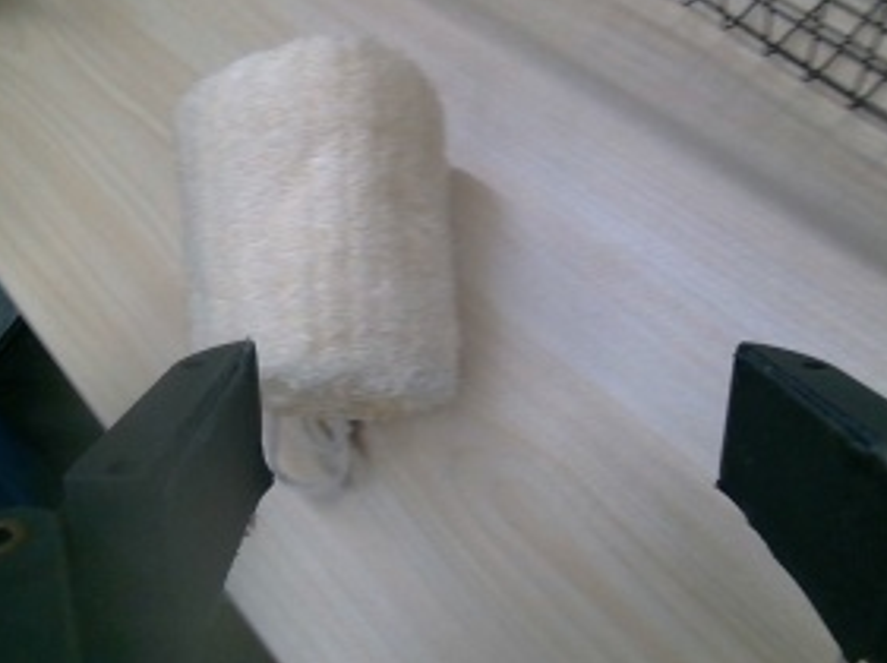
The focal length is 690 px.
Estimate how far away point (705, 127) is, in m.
0.174
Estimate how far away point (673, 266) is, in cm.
16.8
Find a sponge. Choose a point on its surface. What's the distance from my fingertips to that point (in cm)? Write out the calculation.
Where the fingertips would meet: at (485, 393), depth ≈ 11.2 cm
Sponge: at (307, 127), depth ≈ 14.3 cm
Forward = object depth - fingertip depth = 14.3 - 11.2 = 3.1 cm
Right of the fingertips ≈ -3.4 cm
Down from the fingertips ≈ -5.3 cm
Straight-line distance = sqrt(forward^2 + right^2 + down^2) = sqrt(3.1^2 + (-3.4)^2 + (-5.3)^2) = 7.0 cm
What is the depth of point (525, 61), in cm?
19.8
